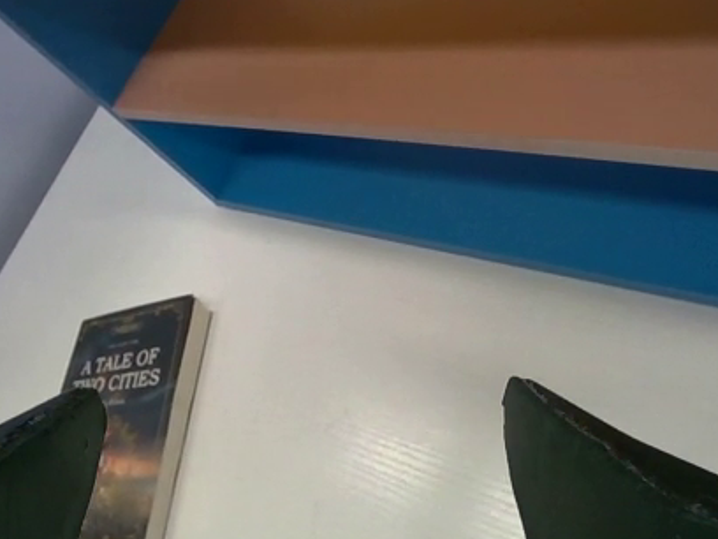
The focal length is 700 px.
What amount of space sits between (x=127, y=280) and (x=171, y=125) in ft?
0.55

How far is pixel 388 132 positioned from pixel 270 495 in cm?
25.5

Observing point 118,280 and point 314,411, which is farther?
point 118,280

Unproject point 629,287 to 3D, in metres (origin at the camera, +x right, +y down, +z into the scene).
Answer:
(0.158, 0.011, 0.414)

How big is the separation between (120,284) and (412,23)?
1.305 ft

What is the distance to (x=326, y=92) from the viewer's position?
413mm

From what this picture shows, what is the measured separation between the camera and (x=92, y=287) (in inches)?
26.79

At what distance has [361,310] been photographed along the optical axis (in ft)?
1.66

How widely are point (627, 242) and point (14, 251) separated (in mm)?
677

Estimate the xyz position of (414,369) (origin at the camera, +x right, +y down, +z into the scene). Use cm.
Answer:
(3.6, 6.6, 46.1)

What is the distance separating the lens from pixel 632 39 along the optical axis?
0.32 meters

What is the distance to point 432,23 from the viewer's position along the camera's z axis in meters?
0.39

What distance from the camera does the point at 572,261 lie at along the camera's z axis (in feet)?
1.41

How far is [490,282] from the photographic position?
465mm

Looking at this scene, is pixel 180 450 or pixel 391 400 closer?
pixel 391 400

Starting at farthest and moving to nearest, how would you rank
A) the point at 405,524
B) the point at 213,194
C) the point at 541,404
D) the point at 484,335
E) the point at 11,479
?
the point at 213,194 → the point at 484,335 → the point at 405,524 → the point at 541,404 → the point at 11,479

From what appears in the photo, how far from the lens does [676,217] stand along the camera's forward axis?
0.41 meters

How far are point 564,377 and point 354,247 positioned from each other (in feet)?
0.64

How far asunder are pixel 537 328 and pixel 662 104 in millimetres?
171

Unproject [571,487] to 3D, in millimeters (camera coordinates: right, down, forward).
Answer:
(33, 34, 108)

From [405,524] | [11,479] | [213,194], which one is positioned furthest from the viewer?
[213,194]

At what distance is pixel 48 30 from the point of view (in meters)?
0.48

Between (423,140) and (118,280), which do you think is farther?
(118,280)
